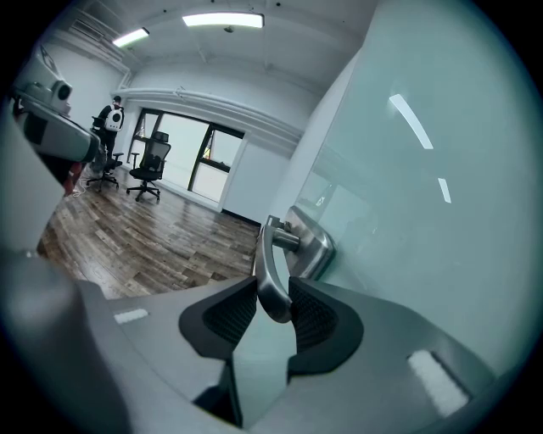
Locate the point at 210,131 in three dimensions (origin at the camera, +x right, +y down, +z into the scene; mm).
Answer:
(-1237, -1633, 2128)

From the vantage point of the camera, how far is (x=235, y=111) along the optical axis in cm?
183.0

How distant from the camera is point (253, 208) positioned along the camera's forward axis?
2442 millimetres

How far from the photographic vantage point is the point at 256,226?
252.6cm

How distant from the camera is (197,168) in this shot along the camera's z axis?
7.653 ft

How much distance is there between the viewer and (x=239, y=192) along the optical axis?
7.772 ft

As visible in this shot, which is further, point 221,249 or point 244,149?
point 244,149

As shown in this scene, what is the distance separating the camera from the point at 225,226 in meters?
2.070

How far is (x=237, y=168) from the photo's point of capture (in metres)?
2.245

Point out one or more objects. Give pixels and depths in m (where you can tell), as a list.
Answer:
- metal door handle (267, 262)
- steel plate (312, 247): 0.137 m

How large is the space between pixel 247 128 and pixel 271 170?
89.7 centimetres

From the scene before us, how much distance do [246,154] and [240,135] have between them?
0.421 metres

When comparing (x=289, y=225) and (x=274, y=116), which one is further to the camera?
(x=274, y=116)

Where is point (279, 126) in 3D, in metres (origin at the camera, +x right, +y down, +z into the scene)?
(0.103, -1.481, 1.916)

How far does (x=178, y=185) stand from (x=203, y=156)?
0.863m

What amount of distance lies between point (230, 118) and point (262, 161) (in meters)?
1.010

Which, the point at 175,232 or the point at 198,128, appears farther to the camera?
the point at 198,128

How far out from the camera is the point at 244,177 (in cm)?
229.4
